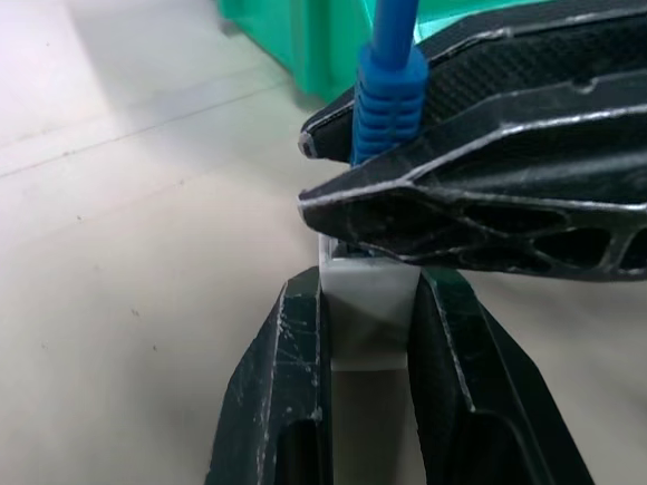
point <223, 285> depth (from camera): 11.5 cm
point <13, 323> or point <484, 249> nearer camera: point <484, 249>
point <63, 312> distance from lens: 10.8 cm
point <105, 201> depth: 13.8 cm
